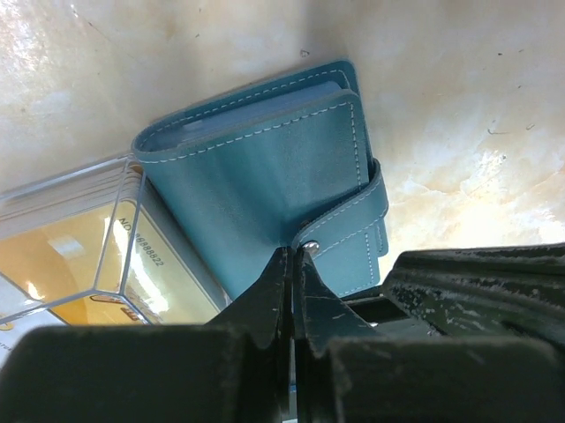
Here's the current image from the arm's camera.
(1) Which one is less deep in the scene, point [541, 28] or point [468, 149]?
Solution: point [541, 28]
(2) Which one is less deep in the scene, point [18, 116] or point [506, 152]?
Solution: point [18, 116]
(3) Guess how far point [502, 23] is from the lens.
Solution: 124 millimeters
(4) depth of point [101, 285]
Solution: 137 millimeters
